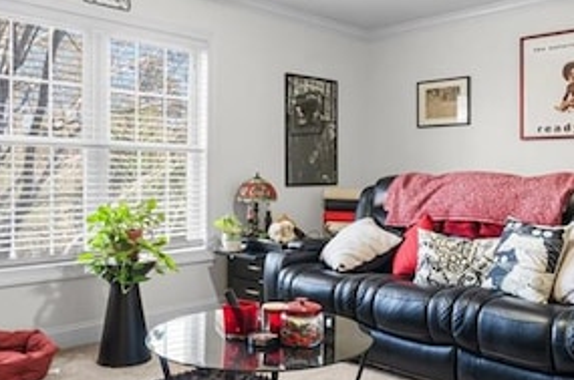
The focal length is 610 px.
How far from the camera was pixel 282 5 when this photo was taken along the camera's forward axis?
5057 millimetres

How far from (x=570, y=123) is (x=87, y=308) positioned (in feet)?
12.2

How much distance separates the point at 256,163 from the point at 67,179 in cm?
155

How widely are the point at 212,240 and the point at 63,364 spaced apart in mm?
1461

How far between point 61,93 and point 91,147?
40 cm

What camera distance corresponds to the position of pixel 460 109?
5239 mm

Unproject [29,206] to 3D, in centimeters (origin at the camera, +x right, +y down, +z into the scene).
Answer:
(-159, 9, 382)

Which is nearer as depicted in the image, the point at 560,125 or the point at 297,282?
the point at 297,282

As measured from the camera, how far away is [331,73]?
18.4ft

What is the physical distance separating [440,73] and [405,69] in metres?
0.39

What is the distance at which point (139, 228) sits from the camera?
3.80 metres

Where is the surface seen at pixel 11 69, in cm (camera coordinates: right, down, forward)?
(-166, -74, 372)

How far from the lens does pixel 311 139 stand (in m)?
5.43

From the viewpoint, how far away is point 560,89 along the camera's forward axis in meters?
4.59

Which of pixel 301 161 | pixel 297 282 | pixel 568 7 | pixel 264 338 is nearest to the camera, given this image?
pixel 264 338

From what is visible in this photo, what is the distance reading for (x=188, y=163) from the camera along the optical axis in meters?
4.62

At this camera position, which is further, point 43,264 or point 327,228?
point 327,228

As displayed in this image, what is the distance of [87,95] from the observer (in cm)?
404

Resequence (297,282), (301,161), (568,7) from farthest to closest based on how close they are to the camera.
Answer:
(301,161)
(568,7)
(297,282)

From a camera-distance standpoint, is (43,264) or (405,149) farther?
(405,149)

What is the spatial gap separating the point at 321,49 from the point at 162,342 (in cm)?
374

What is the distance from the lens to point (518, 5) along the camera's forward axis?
15.7 ft

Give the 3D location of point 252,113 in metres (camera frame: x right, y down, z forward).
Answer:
(-0.27, -0.63, 4.96)
